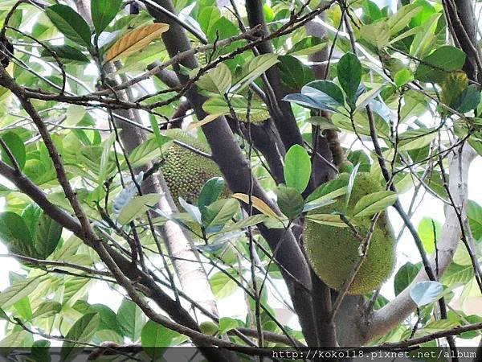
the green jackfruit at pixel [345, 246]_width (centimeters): 24
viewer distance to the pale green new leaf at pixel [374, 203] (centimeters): 214
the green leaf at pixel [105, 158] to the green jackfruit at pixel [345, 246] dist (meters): 0.87
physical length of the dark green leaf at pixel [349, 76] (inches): 4
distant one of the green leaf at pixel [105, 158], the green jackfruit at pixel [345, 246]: green jackfruit
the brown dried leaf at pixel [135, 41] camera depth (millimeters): 2021
